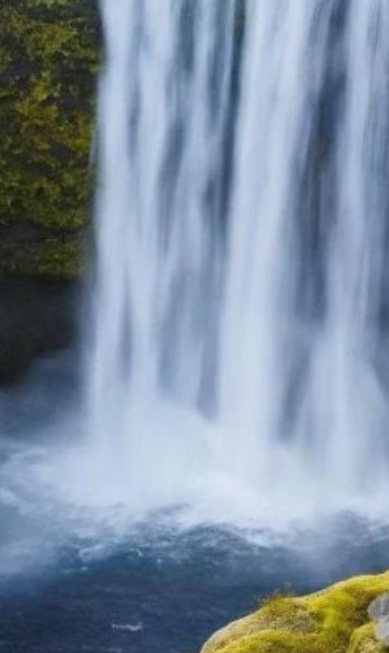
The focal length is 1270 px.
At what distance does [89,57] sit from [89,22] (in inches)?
33.8

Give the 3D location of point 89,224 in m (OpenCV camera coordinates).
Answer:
(-2.66, -2.62, 32.50)

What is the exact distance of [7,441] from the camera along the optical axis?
108ft

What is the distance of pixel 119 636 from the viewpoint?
77.5 feet

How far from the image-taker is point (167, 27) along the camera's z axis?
30.2 m

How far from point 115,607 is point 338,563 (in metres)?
4.45

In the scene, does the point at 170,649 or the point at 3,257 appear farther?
the point at 3,257

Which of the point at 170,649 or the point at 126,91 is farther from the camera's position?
the point at 126,91

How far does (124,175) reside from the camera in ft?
105

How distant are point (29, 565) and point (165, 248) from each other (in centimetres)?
898

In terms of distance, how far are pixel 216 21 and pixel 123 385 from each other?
9.67m

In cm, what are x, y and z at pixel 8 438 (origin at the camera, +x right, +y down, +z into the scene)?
(-470, 280, 3325)

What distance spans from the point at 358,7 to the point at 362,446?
10.3 meters

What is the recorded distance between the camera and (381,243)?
29.1m

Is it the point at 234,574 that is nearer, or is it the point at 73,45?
the point at 234,574

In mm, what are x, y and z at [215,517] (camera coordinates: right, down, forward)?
(463, 4064, 27885)

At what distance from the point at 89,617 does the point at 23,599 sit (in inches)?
65.7

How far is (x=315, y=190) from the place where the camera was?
96.3 feet

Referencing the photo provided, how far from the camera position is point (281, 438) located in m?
30.9

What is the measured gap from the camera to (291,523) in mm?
27344

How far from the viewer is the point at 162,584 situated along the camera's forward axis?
25.1 metres
